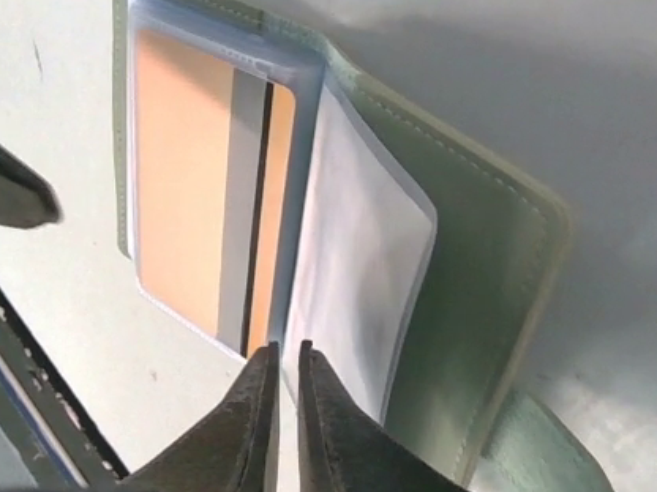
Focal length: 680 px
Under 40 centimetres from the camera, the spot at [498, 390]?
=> Yes
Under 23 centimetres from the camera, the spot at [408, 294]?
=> Yes
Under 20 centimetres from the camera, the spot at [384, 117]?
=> Yes
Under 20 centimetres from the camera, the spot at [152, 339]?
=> No
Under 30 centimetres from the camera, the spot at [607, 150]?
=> Yes
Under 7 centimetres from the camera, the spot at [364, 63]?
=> No
